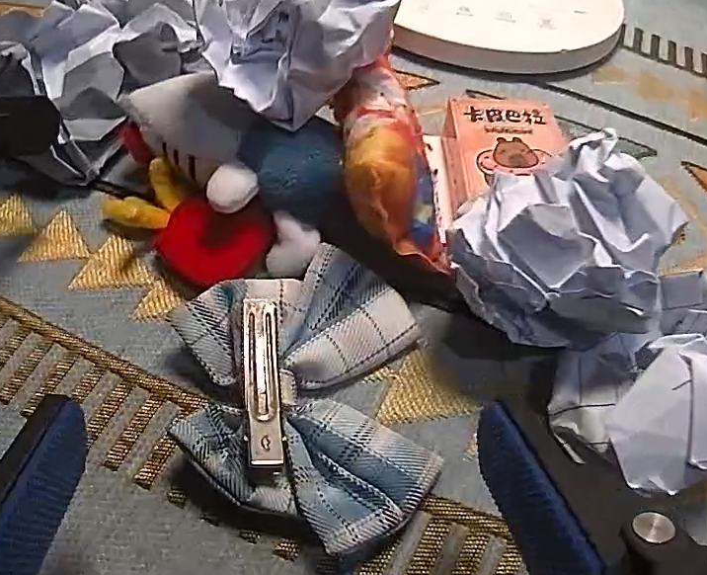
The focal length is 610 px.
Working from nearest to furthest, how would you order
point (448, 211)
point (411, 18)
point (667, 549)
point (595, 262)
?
point (667, 549) < point (595, 262) < point (448, 211) < point (411, 18)

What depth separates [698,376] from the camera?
0.13 metres

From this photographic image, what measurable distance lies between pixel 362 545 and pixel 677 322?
10.3cm

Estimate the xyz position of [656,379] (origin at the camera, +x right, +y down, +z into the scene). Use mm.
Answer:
(72, 22, 131)

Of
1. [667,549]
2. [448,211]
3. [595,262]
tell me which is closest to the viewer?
[667,549]

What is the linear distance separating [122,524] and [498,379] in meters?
0.11

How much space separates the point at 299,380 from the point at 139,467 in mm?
50

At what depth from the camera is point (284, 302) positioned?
168 millimetres

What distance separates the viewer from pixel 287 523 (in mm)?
147

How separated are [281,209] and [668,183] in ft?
0.52

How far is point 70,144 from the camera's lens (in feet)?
0.65

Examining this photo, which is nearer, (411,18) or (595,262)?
(595,262)

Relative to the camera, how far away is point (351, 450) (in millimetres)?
147

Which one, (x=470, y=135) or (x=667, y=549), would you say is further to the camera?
(x=470, y=135)

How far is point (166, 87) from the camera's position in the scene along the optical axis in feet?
0.61

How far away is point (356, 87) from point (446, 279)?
0.218 ft

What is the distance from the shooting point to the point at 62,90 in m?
0.20

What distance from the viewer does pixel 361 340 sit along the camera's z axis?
169 mm

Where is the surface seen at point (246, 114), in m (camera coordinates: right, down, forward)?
(-0.032, -0.053, 0.179)

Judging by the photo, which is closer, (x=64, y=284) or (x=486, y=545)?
(x=486, y=545)

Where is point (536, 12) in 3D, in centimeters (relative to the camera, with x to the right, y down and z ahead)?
(9.3, -13.1, 26.7)

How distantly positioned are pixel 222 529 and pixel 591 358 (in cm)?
10.7

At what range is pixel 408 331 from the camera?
6.92 inches
